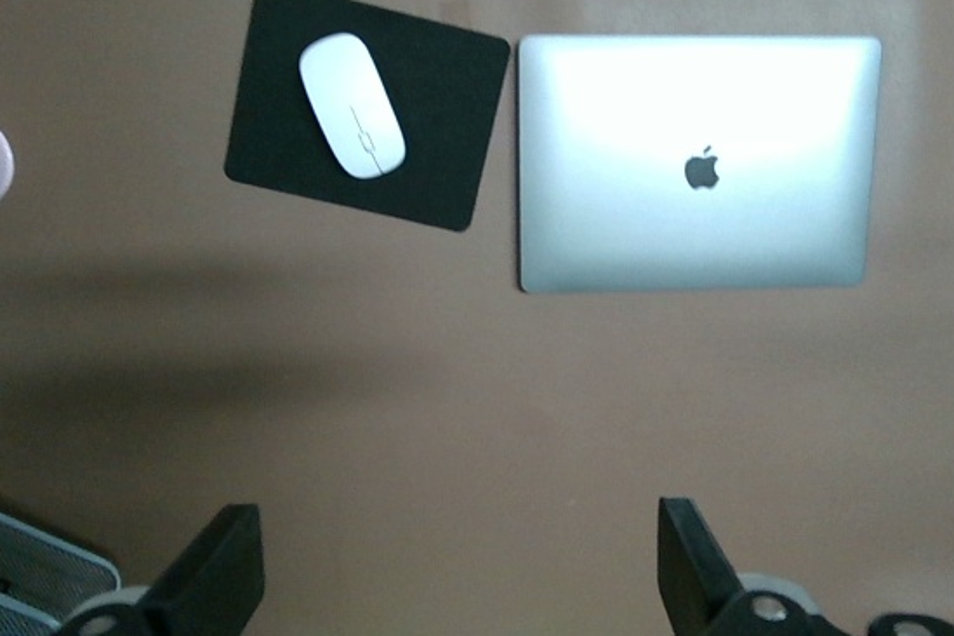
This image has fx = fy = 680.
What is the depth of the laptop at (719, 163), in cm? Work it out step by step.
True size ≈ 30.2 cm
Endpoints: (520, 163), (871, 163)
Apparent size = 871 − 520 = 351 px
Depth = focal length × true size / apparent size = 680 × 30.2 / 351 = 58.5 cm
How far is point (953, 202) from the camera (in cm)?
58.8
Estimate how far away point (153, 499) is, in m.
0.594
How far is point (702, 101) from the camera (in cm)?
55.6
